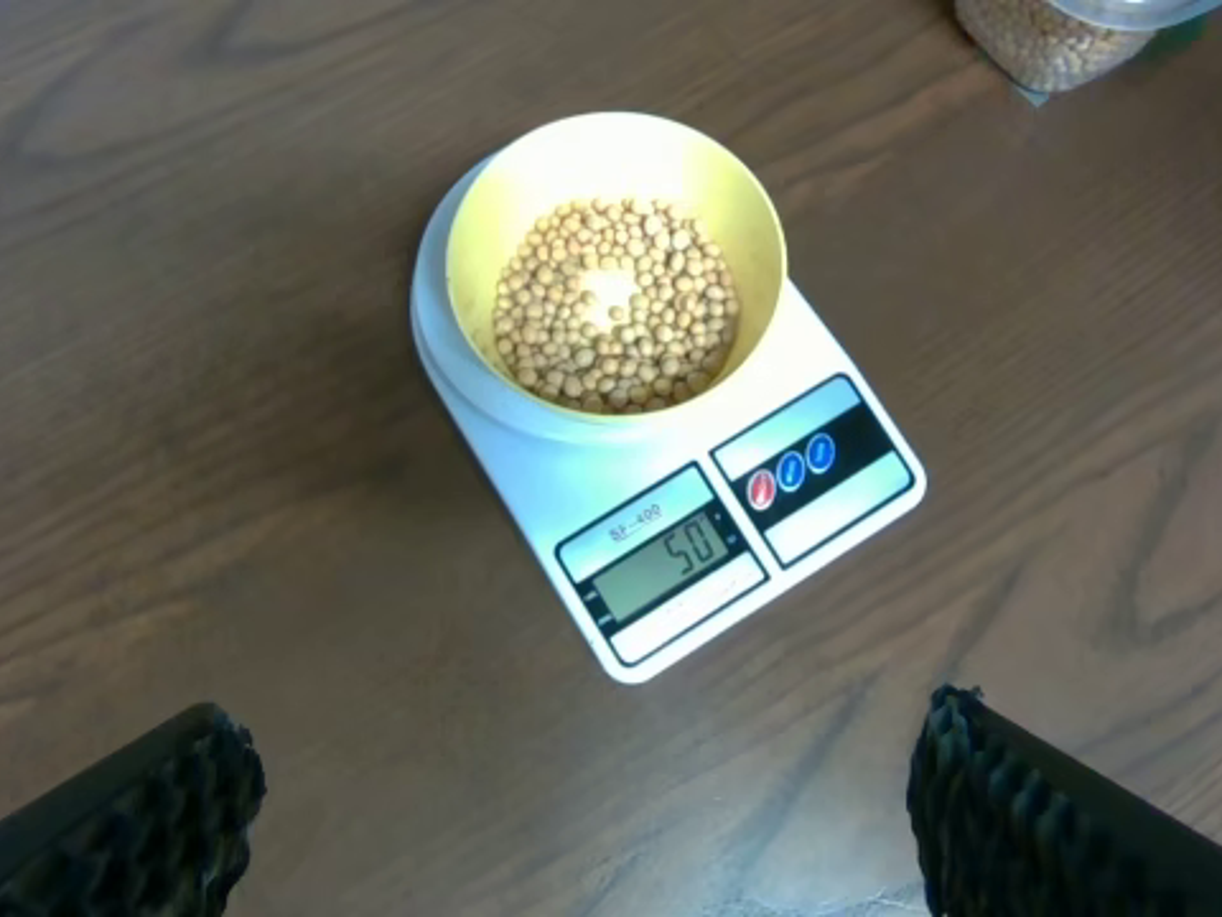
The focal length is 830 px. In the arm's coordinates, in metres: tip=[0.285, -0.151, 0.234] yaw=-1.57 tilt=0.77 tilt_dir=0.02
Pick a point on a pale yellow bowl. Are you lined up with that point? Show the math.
Pale yellow bowl: pixel (617, 154)
Where the gripper would land, going straight down: (590, 739)
Error right in the image ≈ 0.009 m
Error up in the image ≈ 0.212 m
Image right, in the arm's axes = (cos(yaw), sin(yaw)) = (cos(-1.57), sin(-1.57)) = (0.001, -1.000)
Image up, in the arm's axes = (-sin(yaw), cos(yaw)) = (1.000, 0.001)
Move = error right × image right + error up × image up = 0.009 × (0.001, -1.000) + 0.212 × (1.000, 0.001) = (0.212, -0.009) m
New position = tip + move = (0.285, -0.151) + (0.212, -0.009) = (0.497, -0.160) m
Distance to move = √(0.212² + (-0.009)²) = 0.212 m
Lined up (within 0.02 m)? 0.212 ≥ 0.02, so no
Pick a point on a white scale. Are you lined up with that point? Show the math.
White scale: pixel (678, 518)
Where the gripper would land, going straight down: (590, 739)
Error right in the image ≈ 0.034 m
Error up in the image ≈ 0.083 m
Image right, in the arm's axes = (cos(yaw), sin(yaw)) = (cos(-1.57), sin(-1.57)) = (0.001, -1.000)
Image up, in the arm's axes = (-sin(yaw), cos(yaw)) = (1.000, 0.001)
Move = error right × image right + error up × image up = 0.034 × (0.001, -1.000) + 0.083 × (1.000, 0.001) = (0.083, -0.034) m
New position = tip + move = (0.285, -0.151) + (0.083, -0.034) = (0.368, -0.185) m
Distance to move = √(0.083² + (-0.034)²) = 0.090 m
Lined up (within 0.02 m)? 0.090 ≥ 0.02, so no
